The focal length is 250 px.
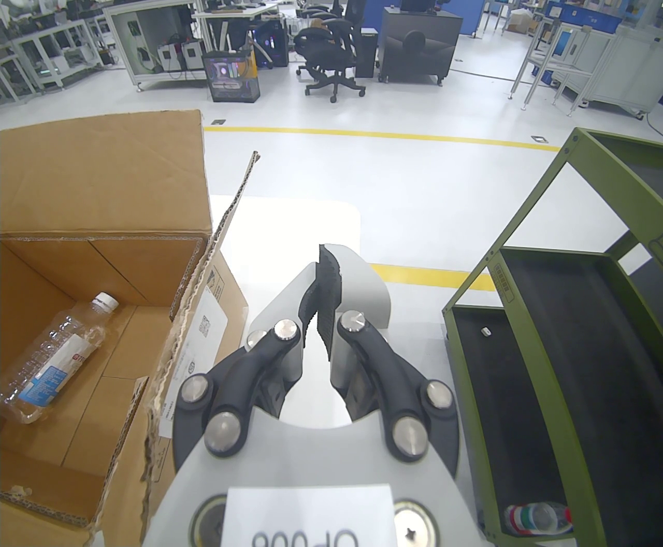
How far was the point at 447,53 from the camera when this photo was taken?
8.151 feet

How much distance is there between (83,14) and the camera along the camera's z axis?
304.2cm

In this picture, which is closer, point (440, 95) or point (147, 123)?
point (147, 123)

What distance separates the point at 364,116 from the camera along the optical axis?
2302mm

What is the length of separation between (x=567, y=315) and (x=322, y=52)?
274.4 centimetres

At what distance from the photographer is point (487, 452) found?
627 millimetres

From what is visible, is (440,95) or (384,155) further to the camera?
(440,95)

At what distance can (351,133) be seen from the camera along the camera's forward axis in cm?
209.4

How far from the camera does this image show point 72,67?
3.367 metres

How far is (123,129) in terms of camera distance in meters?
0.239

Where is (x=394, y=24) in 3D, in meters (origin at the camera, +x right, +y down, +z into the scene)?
(0.775, -2.507, 2.416)

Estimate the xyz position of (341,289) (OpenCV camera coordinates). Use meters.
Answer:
(0.008, 0.011, 0.106)

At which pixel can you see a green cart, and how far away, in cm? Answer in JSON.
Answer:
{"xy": [544, 311], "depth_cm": 56.3}

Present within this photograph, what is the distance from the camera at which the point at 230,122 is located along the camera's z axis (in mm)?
2283

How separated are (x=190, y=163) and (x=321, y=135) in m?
2.097

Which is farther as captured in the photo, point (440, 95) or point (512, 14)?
point (512, 14)

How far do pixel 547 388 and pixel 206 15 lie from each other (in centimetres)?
351.7

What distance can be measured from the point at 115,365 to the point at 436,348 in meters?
0.993
